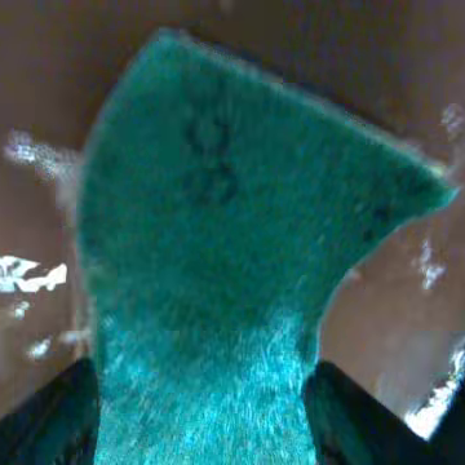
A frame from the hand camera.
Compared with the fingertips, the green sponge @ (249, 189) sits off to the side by 12 mm right.
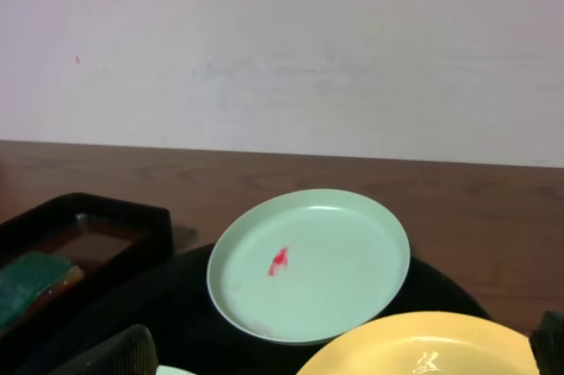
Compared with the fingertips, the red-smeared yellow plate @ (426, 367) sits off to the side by 63 mm right.
